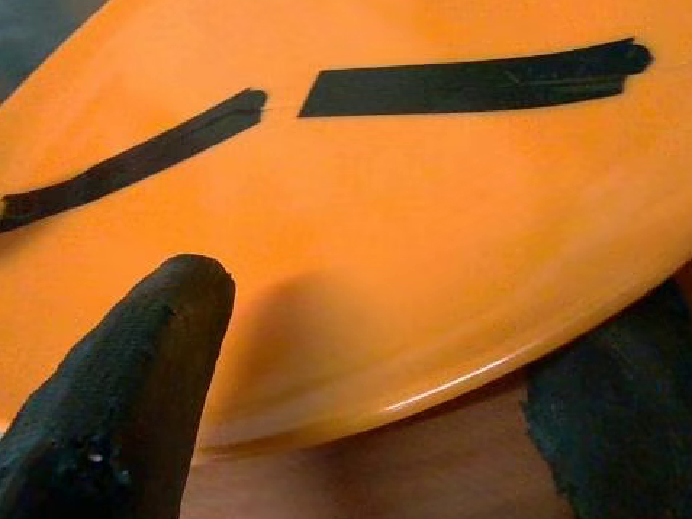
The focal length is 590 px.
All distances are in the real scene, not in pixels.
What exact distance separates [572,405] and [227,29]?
6.52 inches

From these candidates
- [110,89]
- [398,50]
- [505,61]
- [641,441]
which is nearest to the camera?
[641,441]

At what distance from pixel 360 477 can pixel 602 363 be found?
4.6 cm

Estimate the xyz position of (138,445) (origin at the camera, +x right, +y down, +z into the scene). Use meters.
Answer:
(-0.023, 0.020, 0.065)

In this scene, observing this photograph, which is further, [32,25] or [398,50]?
[32,25]

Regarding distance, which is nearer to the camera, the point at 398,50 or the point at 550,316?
the point at 550,316

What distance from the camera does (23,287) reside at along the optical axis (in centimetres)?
15.8

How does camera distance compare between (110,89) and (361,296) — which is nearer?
(361,296)

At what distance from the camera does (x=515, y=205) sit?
0.340 feet

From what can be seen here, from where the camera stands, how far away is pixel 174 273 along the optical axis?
3.54 inches

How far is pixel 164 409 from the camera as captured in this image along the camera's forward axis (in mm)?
71

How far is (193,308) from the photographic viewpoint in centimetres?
8.5

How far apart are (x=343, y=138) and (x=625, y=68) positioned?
61 millimetres

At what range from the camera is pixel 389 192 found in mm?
120

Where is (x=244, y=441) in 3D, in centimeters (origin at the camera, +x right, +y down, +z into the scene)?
(-1.7, 3.0, 10.0)

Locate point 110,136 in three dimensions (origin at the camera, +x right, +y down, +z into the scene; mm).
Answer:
(-79, -41, 191)

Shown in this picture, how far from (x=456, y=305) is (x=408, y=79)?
2.55 inches

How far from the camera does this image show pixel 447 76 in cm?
13.1

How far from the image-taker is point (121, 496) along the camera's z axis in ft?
0.203

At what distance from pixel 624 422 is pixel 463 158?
6.0cm

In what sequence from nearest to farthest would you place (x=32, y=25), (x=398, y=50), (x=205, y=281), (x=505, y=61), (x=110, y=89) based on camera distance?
(x=205, y=281), (x=505, y=61), (x=398, y=50), (x=110, y=89), (x=32, y=25)

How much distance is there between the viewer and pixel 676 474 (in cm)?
6.4

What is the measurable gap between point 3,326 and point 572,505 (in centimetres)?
13.8
